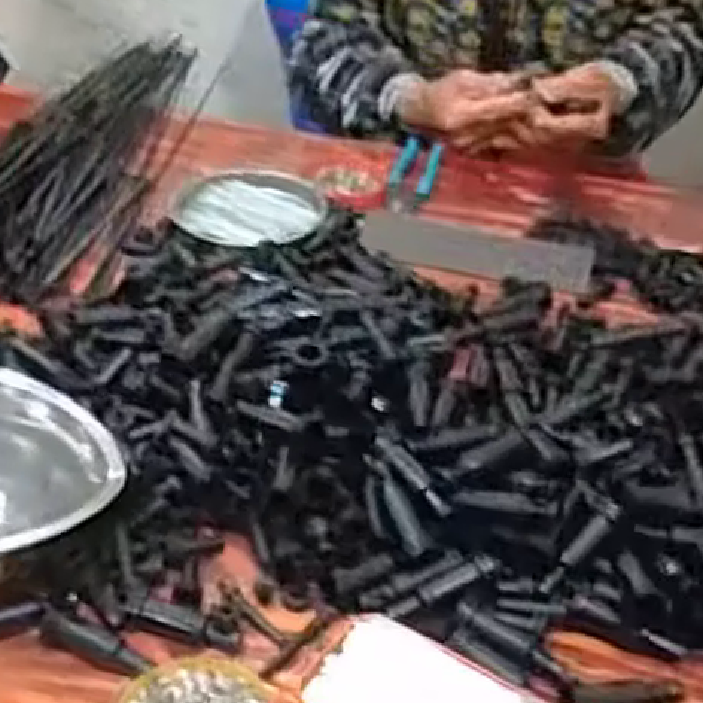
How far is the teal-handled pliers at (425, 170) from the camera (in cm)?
106.2
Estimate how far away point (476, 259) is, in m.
0.943
